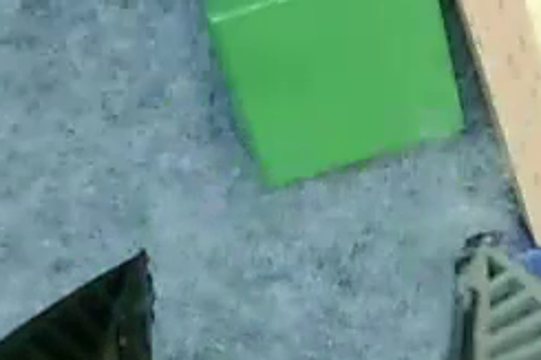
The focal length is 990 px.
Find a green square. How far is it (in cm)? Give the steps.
Pixel: (338, 60)
Opposite edges: (228, 93), (444, 29)
Apparent size = √((444 − 228)² + (93 − 29)²) = 225 px
Actual size ≈ 3.5 cm
Depth = focal length × actual size ÷ apparent size = 990 × 3.5 ÷ 225 = 15.4 cm
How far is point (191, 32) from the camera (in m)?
0.161
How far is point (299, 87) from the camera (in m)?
0.158
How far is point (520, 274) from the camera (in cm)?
11.8
